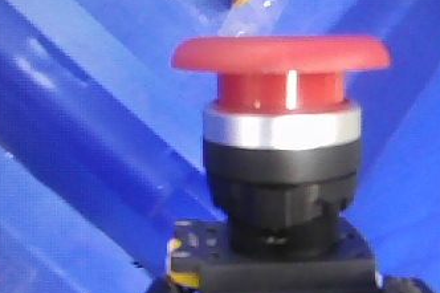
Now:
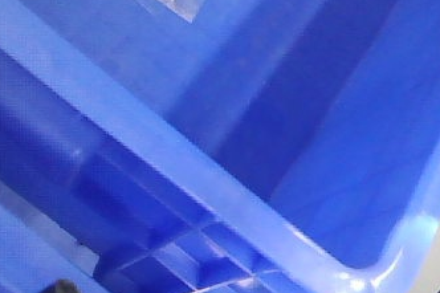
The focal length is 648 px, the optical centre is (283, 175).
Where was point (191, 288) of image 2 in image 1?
out of view
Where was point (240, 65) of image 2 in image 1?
hidden
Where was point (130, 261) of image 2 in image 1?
hidden
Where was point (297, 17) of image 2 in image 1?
hidden
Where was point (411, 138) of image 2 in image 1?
out of view
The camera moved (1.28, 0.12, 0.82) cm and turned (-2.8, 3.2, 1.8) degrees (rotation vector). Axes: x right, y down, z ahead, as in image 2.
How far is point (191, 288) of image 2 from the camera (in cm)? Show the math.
In image 1: out of view, so can't triangulate
Depth ≈ 28.1 cm
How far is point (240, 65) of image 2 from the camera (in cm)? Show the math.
In image 1: hidden, so can't triangulate
Depth ≈ 43.0 cm
